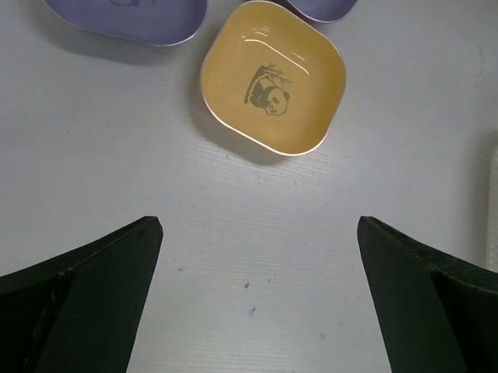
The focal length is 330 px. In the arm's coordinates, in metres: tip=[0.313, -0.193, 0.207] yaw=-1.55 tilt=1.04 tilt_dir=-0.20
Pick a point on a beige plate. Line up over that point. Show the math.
Beige plate: pixel (273, 76)
Spot straight below the gripper: (196, 224)
Offset right in the picture ≈ 0.078 m
Offset up in the picture ≈ 0.160 m
Picture right, in the arm's axes = (cos(yaw), sin(yaw)) = (cos(-1.55), sin(-1.55)) = (0.021, -1.000)
Picture up, in the arm's axes = (-sin(yaw), cos(yaw)) = (1.000, 0.021)
Move = offset right · picture right + offset up · picture up = 0.078 · (0.021, -1.000) + 0.160 · (1.000, 0.021) = (0.162, -0.075) m
Goal = tip + move = (0.313, -0.193) + (0.162, -0.075) = (0.475, -0.268) m
Distance to move = √(0.162² + (-0.075)²) = 0.179 m
Already lined up (within 0.02 m)? 0.179 ≥ 0.02, so no
